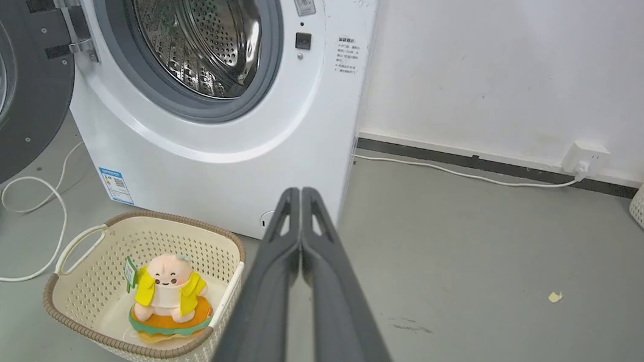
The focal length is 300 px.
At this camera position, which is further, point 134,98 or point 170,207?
point 170,207

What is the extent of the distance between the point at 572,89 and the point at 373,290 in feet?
2.606

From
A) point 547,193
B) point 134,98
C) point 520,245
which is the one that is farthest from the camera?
point 547,193

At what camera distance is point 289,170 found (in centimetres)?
55.0

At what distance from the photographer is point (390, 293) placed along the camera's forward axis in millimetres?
669

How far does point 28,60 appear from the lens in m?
0.422

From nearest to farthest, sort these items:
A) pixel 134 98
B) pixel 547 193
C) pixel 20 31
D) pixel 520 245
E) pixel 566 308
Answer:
pixel 20 31 < pixel 134 98 < pixel 566 308 < pixel 520 245 < pixel 547 193

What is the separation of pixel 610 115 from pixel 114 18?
4.131ft

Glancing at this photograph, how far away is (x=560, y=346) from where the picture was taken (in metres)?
0.611

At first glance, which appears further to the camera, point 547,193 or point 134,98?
point 547,193

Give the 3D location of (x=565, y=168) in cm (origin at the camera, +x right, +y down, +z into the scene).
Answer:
(76.2, -3.9, 98.8)

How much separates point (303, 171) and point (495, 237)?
59.4 centimetres

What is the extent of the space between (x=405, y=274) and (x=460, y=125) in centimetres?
53.9

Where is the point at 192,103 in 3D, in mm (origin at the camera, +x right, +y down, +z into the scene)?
(-250, -151, 551)

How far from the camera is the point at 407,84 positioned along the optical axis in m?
0.944

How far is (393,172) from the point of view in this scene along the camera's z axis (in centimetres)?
101.6

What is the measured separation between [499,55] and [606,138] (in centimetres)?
42.8

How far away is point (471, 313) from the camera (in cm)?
65.2

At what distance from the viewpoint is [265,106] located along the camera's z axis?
50.4 cm

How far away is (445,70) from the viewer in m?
0.899

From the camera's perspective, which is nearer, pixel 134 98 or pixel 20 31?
pixel 20 31

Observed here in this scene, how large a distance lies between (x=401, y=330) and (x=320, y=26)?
57.0 cm

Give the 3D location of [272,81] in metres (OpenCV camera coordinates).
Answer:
(-0.081, -0.163, 0.480)
